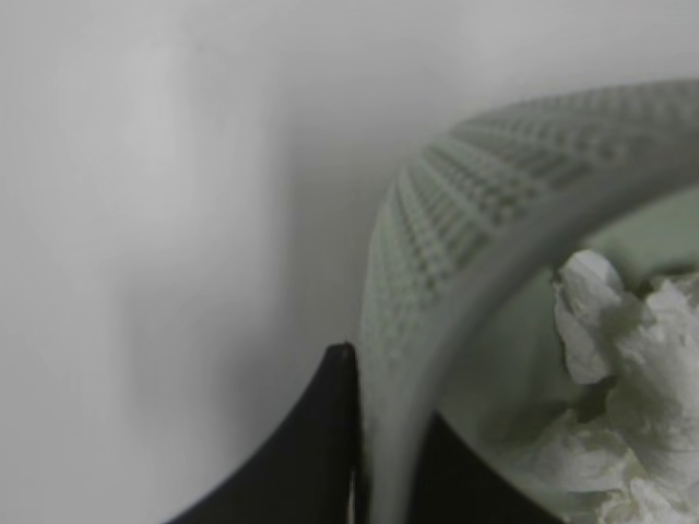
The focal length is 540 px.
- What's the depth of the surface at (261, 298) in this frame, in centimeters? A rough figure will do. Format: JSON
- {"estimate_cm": 18}
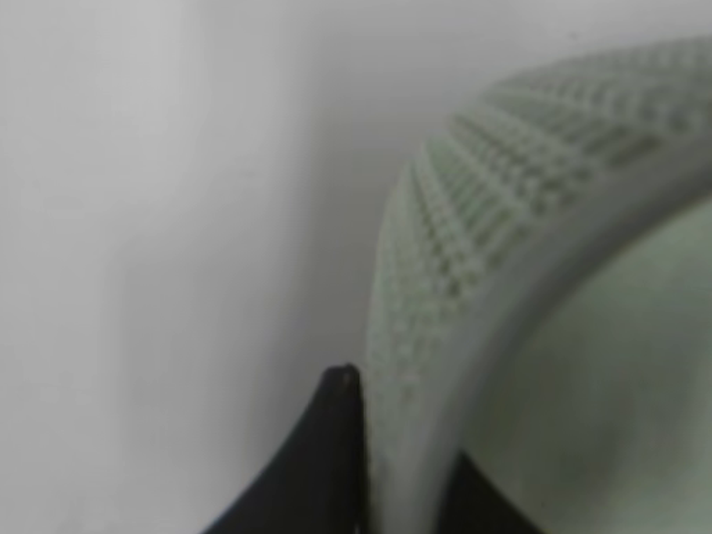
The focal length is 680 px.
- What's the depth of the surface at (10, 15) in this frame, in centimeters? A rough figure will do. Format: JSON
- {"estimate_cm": 16}
